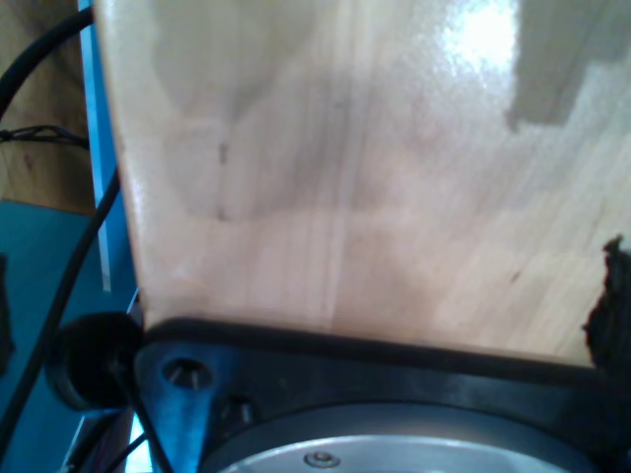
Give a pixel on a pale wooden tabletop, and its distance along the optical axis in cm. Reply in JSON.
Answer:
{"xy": [355, 168], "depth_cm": 10.9}

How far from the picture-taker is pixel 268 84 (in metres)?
0.10

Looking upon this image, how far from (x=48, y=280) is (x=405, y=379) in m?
1.29

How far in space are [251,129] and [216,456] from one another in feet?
0.28

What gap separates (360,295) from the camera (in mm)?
130

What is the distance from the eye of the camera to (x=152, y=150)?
0.11 meters

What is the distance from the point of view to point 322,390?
142mm

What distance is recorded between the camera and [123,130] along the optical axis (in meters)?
0.11

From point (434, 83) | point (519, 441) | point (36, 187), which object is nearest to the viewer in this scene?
point (434, 83)

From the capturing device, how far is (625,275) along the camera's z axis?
0.13m

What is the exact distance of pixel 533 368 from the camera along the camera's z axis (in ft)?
0.45

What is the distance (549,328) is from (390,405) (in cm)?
3.9

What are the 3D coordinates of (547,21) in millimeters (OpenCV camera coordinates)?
(35, -32, 90)

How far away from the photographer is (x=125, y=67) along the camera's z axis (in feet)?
0.33

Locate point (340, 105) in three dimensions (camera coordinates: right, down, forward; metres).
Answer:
(0.005, -0.023, 0.101)

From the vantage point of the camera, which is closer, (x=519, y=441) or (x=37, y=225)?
(x=519, y=441)

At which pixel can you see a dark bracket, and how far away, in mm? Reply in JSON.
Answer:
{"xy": [297, 374], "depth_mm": 140}

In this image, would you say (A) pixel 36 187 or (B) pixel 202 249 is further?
(A) pixel 36 187

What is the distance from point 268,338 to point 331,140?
5.3 centimetres
